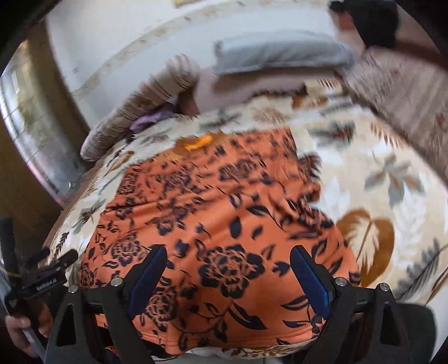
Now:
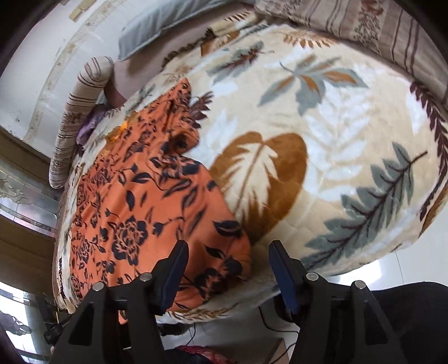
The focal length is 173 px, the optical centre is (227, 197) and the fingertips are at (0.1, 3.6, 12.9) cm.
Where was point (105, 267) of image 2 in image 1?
[168, 287]
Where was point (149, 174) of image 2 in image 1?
[268, 210]
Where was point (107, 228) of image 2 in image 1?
[191, 245]
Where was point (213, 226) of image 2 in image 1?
[347, 275]
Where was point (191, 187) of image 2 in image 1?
[319, 238]
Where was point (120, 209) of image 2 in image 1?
[216, 230]
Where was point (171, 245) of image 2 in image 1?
[298, 286]
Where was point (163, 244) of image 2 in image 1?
[288, 285]
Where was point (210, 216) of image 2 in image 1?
[347, 267]
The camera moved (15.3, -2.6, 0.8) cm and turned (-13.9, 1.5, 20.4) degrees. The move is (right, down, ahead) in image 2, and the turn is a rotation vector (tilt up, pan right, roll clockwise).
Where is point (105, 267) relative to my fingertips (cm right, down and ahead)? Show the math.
In image 1: (168, 287)
Lens distortion: too large to triangulate
Depth ≈ 21.2 cm
Right of the camera ≈ -19.9 cm
Down from the camera ≈ 11.5 cm
From the fingertips = (right, down, depth) − fingertips = (-19.9, 11.5, 21.2) − (0.1, 3.6, 12.9) = (-20.0, 7.9, 8.3) cm
Between the fingers? no
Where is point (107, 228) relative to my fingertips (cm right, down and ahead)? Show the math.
In image 1: (191, 245)
Lens distortion: too large to triangulate
Depth ≈ 22.5 cm
Right of the camera ≈ -19.1 cm
Down from the camera ≈ 5.1 cm
From the fingertips = (right, down, depth) − fingertips = (-19.1, 5.1, 22.5) − (0.1, 3.6, 12.9) = (-19.2, 1.5, 9.6) cm
Between the fingers? no
